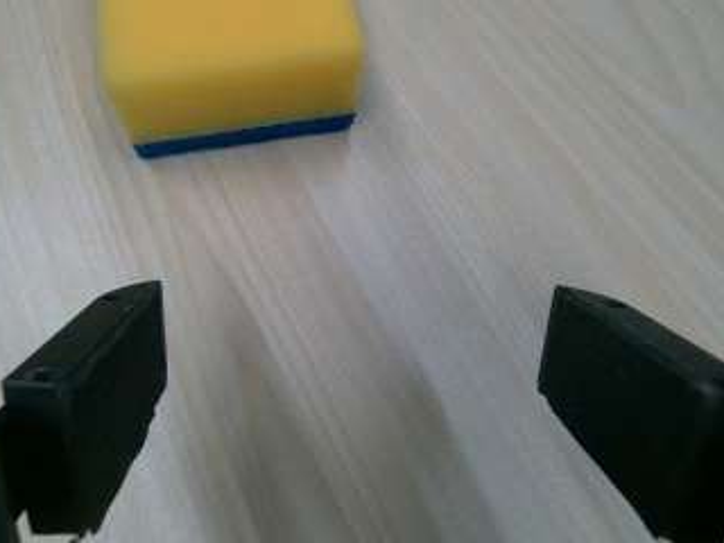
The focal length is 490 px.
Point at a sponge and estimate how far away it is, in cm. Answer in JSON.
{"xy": [234, 73], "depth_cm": 12.6}
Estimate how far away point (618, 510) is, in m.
0.123
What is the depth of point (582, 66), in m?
0.169
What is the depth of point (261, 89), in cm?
13.2
